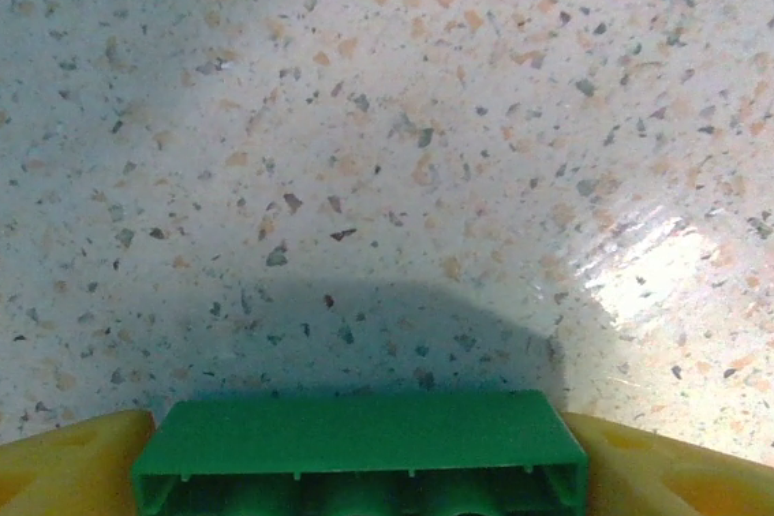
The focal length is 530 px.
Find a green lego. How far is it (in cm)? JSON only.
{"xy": [447, 482], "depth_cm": 7.8}
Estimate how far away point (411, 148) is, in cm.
8.7
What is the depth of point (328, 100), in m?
0.086
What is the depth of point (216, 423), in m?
0.085
